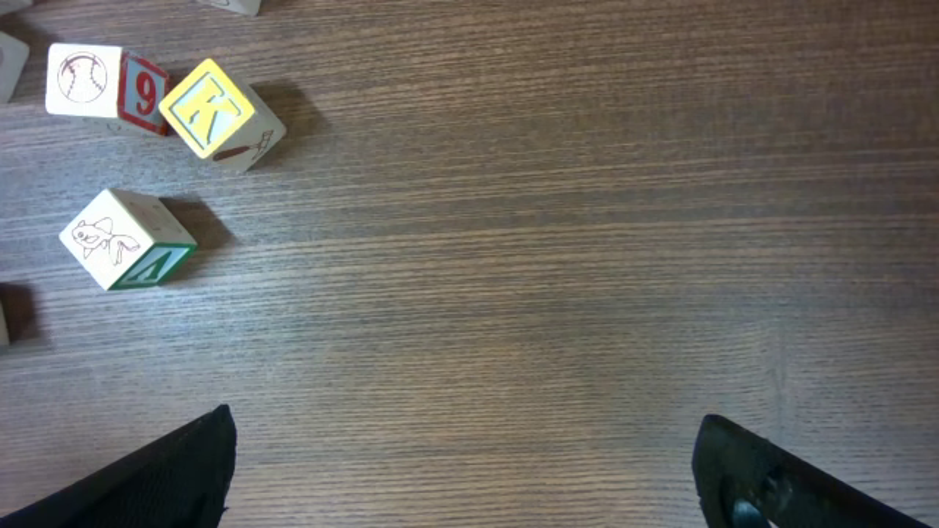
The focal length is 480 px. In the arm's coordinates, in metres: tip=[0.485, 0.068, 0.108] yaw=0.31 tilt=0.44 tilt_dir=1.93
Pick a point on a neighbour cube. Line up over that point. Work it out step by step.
Neighbour cube: pixel (106, 85)
Going straight down, the gripper lands at: (471, 344)
Gap right in the picture ≈ -0.148 m
Gap up in the picture ≈ 0.106 m
Picture right, in the arm's axes = (cos(yaw), sin(yaw)) = (cos(0.31), sin(0.31)) = (0.952, 0.305)
Picture up, in the arm's axes = (-sin(yaw), cos(yaw)) = (-0.305, 0.952)
Move = gap right · picture right + gap up · picture up = -0.148 · (0.952, 0.305) + 0.106 · (-0.305, 0.952) = (-0.173, 0.056) m
New position = tip + move = (0.485, 0.068) + (-0.173, 0.056) = (0.312, 0.124) m
Distance to move = √((-0.173)² + 0.056²) = 0.182 m
Lined up before the move (within 0.02 m)? 0.182 ≥ 0.02, so no
